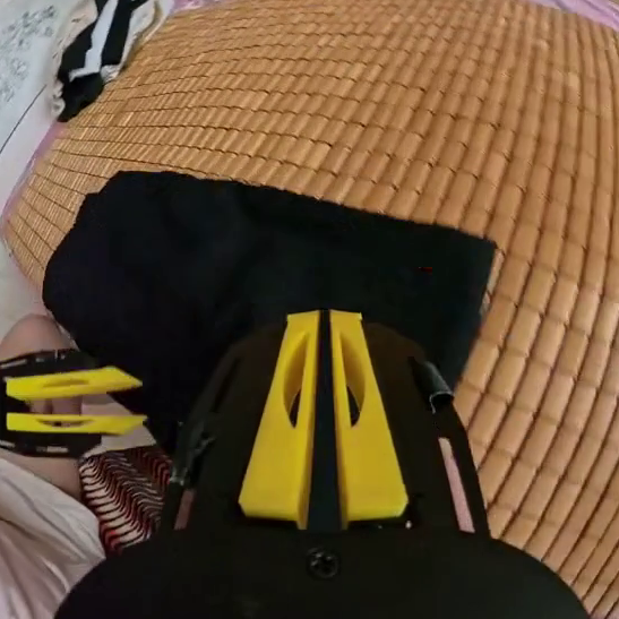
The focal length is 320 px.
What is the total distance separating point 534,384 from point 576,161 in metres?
0.25

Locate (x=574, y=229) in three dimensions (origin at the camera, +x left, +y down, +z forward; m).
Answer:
(-0.255, -0.080, 0.238)

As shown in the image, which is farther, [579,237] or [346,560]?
[579,237]

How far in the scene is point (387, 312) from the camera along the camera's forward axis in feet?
0.90

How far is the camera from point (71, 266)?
0.39 meters

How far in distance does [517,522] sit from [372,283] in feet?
0.82

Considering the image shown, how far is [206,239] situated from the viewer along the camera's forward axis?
1.167ft

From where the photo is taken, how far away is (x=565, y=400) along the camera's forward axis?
0.685 feet

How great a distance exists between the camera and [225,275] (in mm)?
337

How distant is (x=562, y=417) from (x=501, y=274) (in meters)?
0.14

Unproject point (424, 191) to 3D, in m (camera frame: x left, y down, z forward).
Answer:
(-0.117, -0.121, 0.300)

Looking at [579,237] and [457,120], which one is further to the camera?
[457,120]

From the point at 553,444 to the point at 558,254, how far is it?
0.561 feet

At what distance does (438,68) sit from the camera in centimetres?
33.6

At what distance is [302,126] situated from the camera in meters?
0.38

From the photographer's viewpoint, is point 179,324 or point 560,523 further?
point 179,324

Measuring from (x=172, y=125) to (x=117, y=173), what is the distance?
0.416ft

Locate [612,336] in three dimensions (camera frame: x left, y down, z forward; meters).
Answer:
(-0.269, 0.023, 0.204)

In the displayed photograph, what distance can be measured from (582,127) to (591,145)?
0.03m

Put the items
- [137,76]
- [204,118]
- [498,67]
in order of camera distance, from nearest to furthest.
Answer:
1. [498,67]
2. [204,118]
3. [137,76]

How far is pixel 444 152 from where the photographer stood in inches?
11.96

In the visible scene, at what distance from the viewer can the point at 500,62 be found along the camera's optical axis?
1.012 ft

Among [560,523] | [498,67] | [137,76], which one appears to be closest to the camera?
[560,523]
